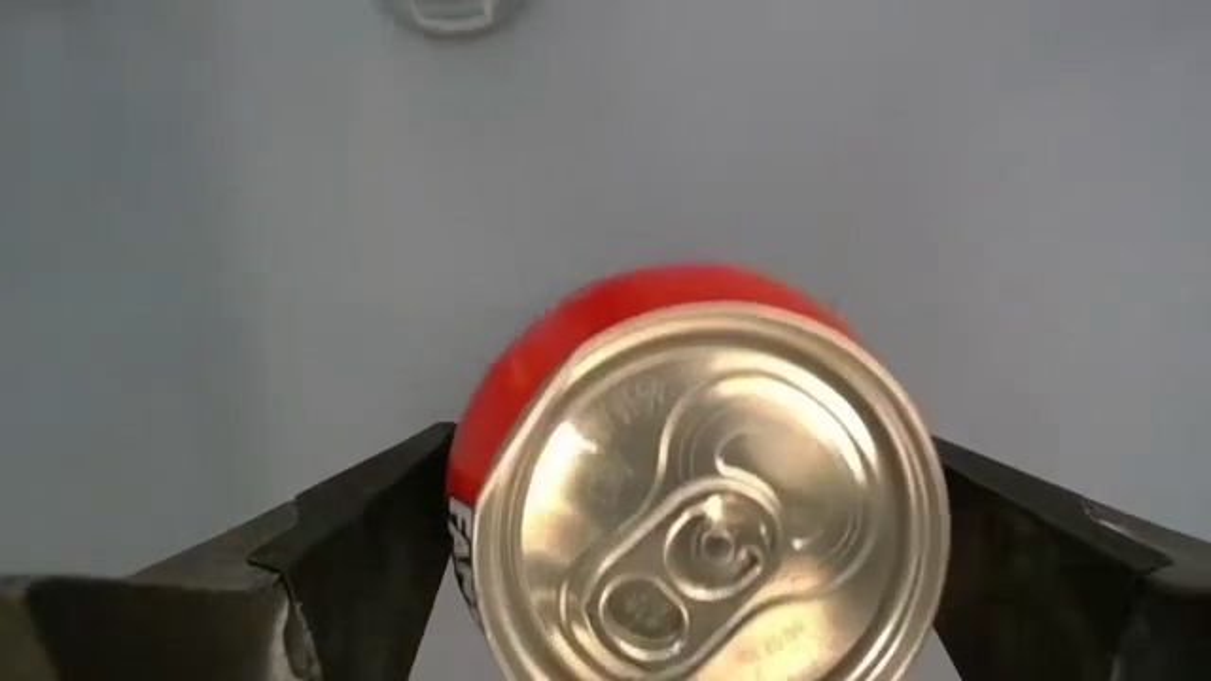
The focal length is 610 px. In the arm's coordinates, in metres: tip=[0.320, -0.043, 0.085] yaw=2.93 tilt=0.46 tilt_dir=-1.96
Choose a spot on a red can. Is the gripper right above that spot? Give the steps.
Red can: pixel (691, 502)
Where the gripper would land: (668, 453)
Error right in the picture ≈ -0.003 m
Error up in the picture ≈ -0.004 m
Picture right, in the arm's axes = (cos(yaw), sin(yaw)) = (cos(2.93), sin(2.93)) = (-0.978, 0.210)
Picture up, in the arm's axes = (-sin(yaw), cos(yaw)) = (-0.210, -0.978)
Move = error right × picture right + error up × picture up = -0.003 × (-0.978, 0.210) + (-0.004) × (-0.210, -0.978) = (0.004, 0.003) m
Target = tip + move = (0.320, -0.043) + (0.004, 0.003) = (0.324, -0.040) m
Length of the move = √(0.004² + 0.003²) = 0.005 m
Lined up (within 0.02 m)? 0.005 < 0.02, so yes
